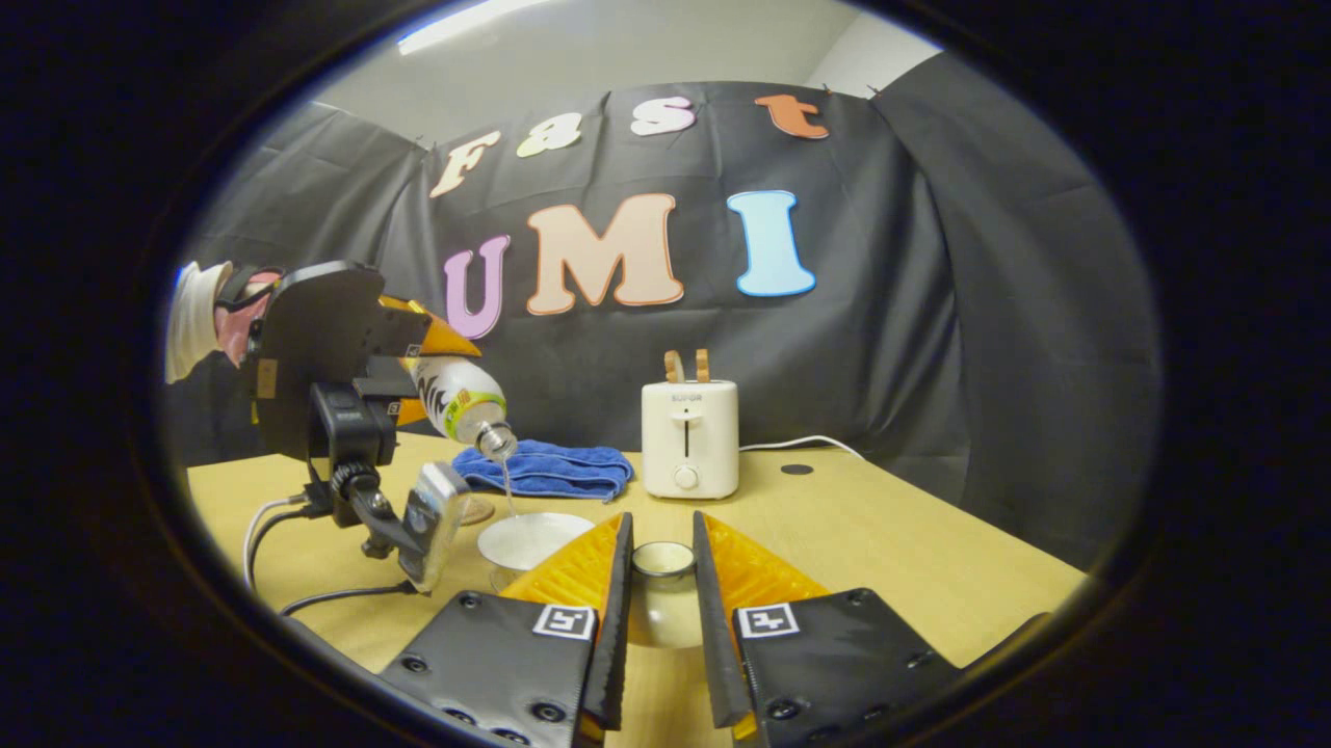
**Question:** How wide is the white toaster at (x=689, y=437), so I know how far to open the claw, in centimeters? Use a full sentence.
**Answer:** The white toaster at (x=689, y=437) is approximately 12.9 cm in width.

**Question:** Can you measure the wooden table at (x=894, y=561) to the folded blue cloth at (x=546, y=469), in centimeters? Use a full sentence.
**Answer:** The wooden table at (x=894, y=561) and the folded blue cloth at (x=546, y=469) are 47.3 cm apart.

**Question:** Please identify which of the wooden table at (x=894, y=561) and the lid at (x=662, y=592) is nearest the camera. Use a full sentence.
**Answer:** Looking at the wooden table at (x=894, y=561) and the lid at (x=662, y=592), the camera sits closer to the lid.

